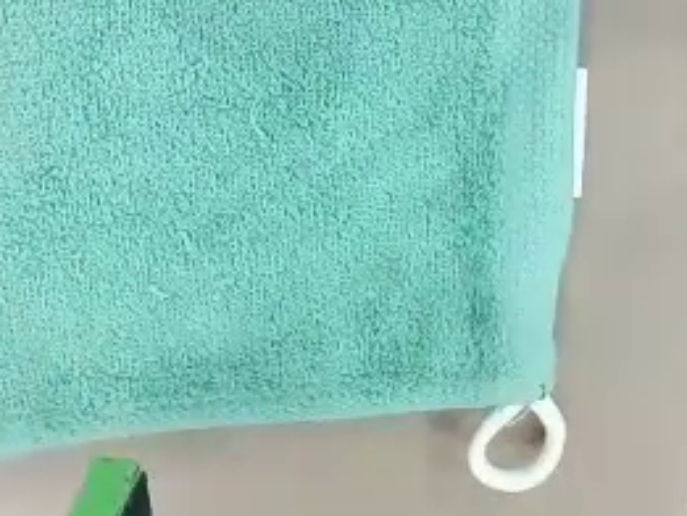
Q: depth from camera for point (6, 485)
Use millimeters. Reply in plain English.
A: Close to 241 mm.
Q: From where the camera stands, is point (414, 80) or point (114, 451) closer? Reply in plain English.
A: Point (414, 80) is in front.
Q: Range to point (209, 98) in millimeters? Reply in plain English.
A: I'd say 205 mm.
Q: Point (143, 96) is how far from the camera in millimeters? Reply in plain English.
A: That's 204 mm.
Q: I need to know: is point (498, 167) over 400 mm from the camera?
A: nope
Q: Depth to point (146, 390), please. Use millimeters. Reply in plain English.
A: The depth is 232 mm.
